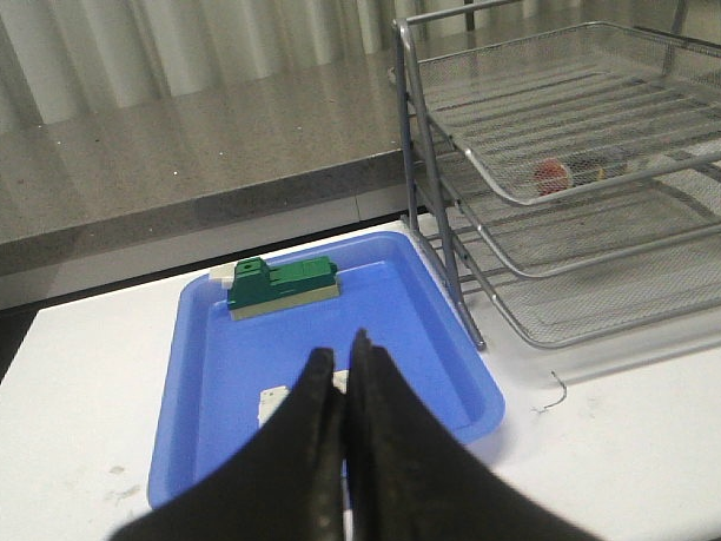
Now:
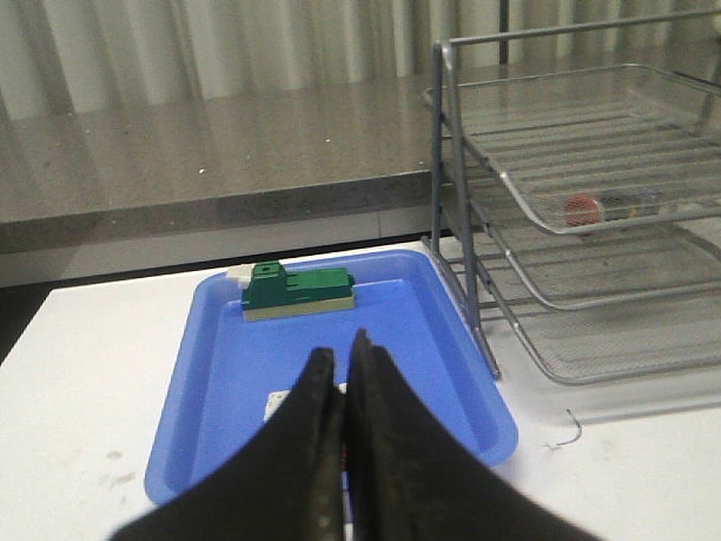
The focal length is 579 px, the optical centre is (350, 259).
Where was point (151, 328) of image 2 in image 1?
[141, 336]
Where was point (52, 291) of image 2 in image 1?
[39, 312]
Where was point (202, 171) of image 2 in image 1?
[176, 173]
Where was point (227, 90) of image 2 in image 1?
[196, 85]
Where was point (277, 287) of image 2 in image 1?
[261, 283]
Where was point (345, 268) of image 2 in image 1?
[327, 256]
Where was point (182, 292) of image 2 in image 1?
[167, 298]
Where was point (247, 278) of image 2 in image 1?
[230, 278]
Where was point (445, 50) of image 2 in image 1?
[403, 29]
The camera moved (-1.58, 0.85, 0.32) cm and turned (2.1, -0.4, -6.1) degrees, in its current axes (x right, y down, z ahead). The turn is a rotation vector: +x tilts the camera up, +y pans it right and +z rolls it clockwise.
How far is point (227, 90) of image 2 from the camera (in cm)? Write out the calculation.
Match in image 1: (196, 85)
Lens distortion: small
Without the rotation = (196, 85) rotated by (-2.1, 0.4, 6.1) degrees = (220, 93)
Shift in x = 220 − 227 = -7 px, too small to triangulate
Estimated depth ≈ 121.1 cm
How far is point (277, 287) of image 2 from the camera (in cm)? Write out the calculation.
Match in image 1: (261, 283)
Lens distortion: small
Without the rotation = (261, 283) rotated by (-2.1, 0.4, 6.1) degrees = (262, 295)
Shift in x = 262 − 277 = -15 px
Pixels from centre = 262 − 350 = -88 px
Depth = (focal length × move right − pixels from centre × move ahead) / shift = (579 × (-1.58) − (-88) × 0.32) / (-15) = (-914.82 − (-28.16)) / (-15) = -886.66 / (-15) = 59.1 cm
